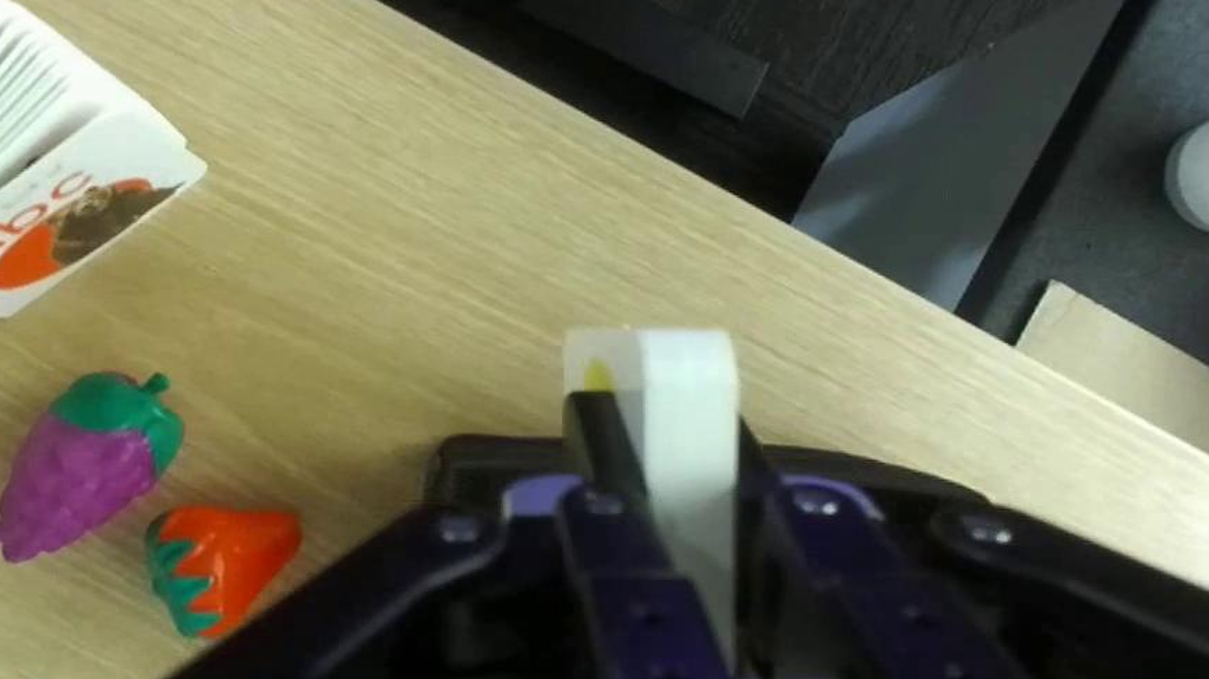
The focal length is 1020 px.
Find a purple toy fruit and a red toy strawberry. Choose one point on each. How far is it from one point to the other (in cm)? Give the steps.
Purple toy fruit: pixel (81, 469), depth ≈ 32.1 cm
Red toy strawberry: pixel (222, 566), depth ≈ 32.7 cm
Gap in the image plane ≈ 5.3 cm
Depth gap = 32.7 − 32.1 = 0.6 cm
Straight-line distance = √(gap in the image plane² + depth gap²) = √(5.3² + 0.6²) = 5.3 cm
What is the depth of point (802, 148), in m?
1.198
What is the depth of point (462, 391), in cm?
37.0
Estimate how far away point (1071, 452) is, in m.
0.374
